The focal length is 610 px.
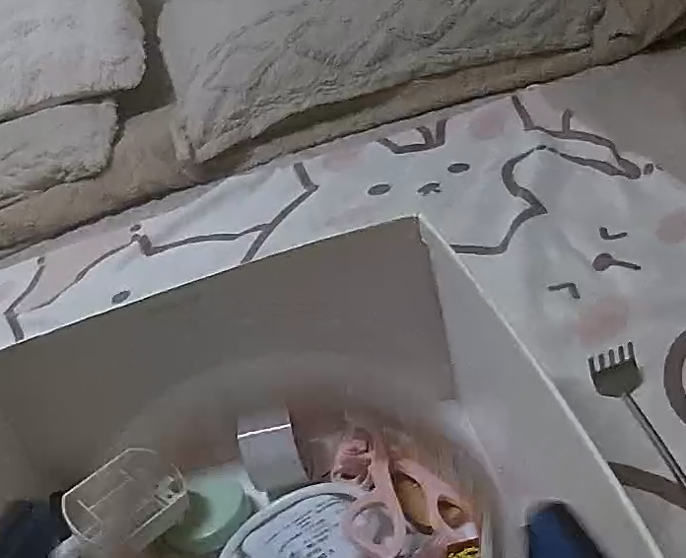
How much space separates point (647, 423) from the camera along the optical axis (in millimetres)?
273

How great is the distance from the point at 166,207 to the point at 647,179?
58.0cm

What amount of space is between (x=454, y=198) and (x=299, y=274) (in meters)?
0.288

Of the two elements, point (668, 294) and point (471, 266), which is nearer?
point (668, 294)

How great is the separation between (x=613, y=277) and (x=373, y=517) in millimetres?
244

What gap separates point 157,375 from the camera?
11.66 inches

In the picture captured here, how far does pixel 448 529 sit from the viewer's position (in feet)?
0.755

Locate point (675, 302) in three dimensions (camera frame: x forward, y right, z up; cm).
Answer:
(34.3, 21.1, -1.0)

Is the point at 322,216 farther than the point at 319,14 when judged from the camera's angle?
No

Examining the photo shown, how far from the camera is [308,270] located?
0.941ft

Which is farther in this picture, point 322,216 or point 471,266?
point 322,216

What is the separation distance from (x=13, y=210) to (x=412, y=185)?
22.44 inches

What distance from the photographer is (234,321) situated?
0.292 meters

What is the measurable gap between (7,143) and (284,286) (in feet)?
2.509

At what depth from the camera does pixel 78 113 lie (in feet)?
2.835

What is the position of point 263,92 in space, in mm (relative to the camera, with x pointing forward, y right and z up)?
(781, -102, 251)

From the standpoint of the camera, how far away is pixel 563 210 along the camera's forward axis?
46.8 centimetres

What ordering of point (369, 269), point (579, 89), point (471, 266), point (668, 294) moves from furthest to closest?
point (579, 89) > point (471, 266) > point (668, 294) > point (369, 269)

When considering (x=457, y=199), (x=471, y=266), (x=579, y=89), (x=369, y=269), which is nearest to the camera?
(x=369, y=269)

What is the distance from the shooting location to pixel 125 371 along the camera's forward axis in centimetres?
29.3

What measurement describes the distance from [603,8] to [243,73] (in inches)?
21.32

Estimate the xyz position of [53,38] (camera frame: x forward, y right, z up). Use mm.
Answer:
(864, -465, 408)

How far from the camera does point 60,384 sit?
0.953 feet
